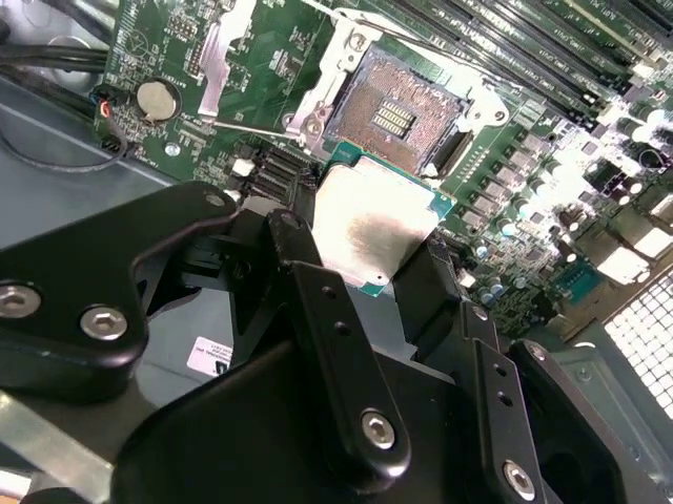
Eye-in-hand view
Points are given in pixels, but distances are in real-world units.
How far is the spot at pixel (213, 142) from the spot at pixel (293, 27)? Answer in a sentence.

The Euclidean distance from the spot at pixel (213, 142) to the spot at pixel (293, 27) measures 2.9 in.

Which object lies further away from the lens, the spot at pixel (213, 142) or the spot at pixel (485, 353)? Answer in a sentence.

Depth comparison of the spot at pixel (213, 142) and the spot at pixel (485, 353): the farther is the spot at pixel (213, 142).

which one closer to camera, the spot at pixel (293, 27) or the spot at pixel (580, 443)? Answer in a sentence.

Looking at the spot at pixel (293, 27) and the spot at pixel (580, 443), the camera sits closer to the spot at pixel (580, 443).

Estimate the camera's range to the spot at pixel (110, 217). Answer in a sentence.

The depth of the spot at pixel (110, 217) is 3.2 in.

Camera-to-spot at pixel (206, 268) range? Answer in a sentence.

The spot at pixel (206, 268) has a depth from the camera of 4.2 in.

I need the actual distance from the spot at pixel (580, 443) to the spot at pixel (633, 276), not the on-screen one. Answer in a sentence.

Going straight from the spot at pixel (580, 443) to the spot at pixel (633, 276) covers 7.1 in.

